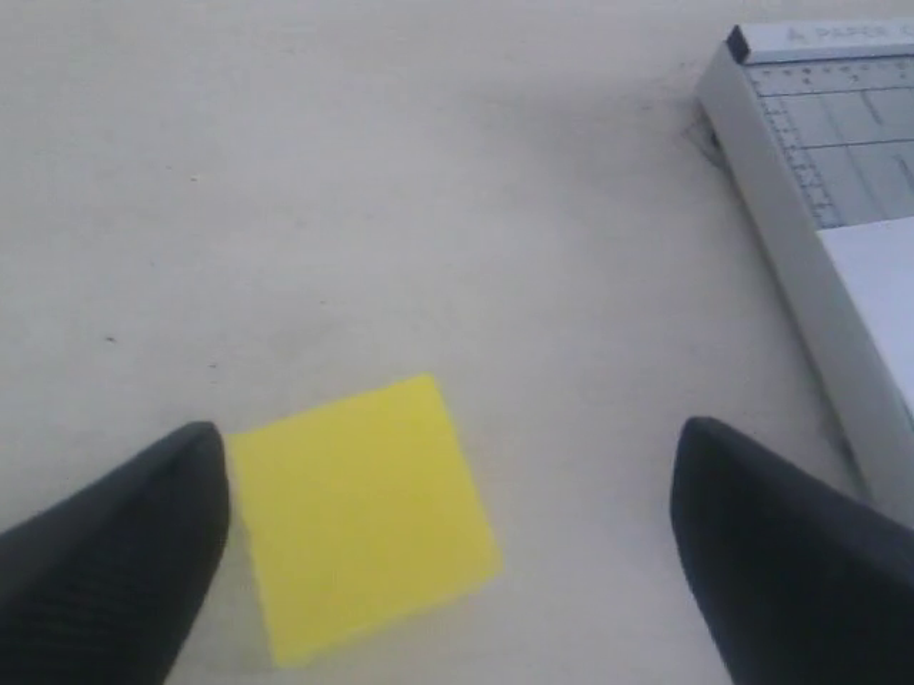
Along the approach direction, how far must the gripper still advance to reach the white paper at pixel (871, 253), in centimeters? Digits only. 15.9
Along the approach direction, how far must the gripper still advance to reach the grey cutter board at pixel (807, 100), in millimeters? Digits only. 220
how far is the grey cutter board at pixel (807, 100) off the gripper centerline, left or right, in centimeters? right: 16.5
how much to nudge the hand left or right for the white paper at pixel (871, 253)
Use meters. right: 0.170
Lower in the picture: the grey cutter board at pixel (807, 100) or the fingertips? the fingertips
